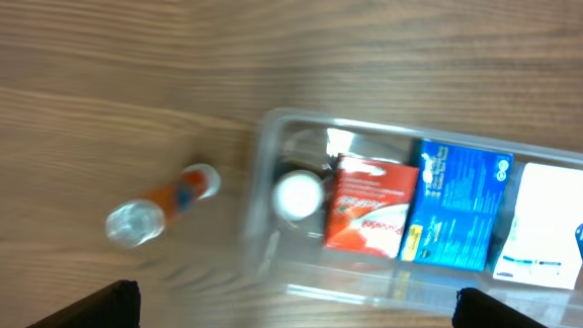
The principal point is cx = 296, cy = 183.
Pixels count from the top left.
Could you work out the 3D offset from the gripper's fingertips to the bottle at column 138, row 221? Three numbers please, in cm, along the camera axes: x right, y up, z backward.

(-9.7, 1.0, -10.8)

